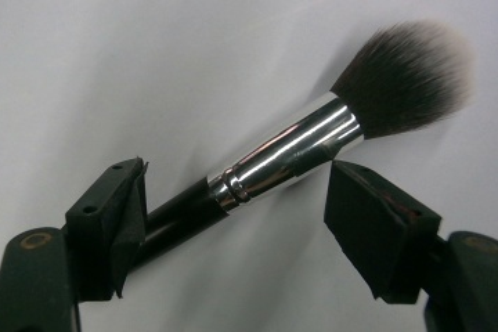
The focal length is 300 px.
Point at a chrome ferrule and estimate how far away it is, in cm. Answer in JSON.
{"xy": [310, 141], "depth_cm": 9.7}
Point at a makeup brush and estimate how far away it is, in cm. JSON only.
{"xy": [400, 89], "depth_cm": 9.4}
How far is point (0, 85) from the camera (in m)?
0.13
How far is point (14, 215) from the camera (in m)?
0.14
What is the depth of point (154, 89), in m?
0.12
